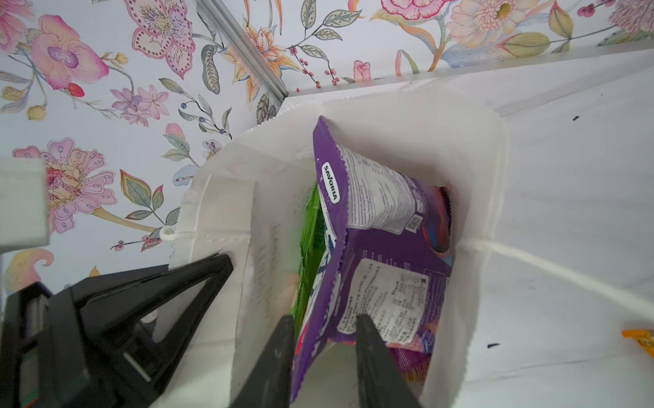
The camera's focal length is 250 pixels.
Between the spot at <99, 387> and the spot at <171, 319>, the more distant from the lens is the spot at <171, 319>.
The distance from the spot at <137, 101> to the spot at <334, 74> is 445mm.
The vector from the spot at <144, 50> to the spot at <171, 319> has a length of 537mm.
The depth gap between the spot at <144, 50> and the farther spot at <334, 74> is 162mm.
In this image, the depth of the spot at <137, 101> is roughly 476mm.
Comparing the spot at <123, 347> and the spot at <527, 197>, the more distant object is the spot at <527, 197>.
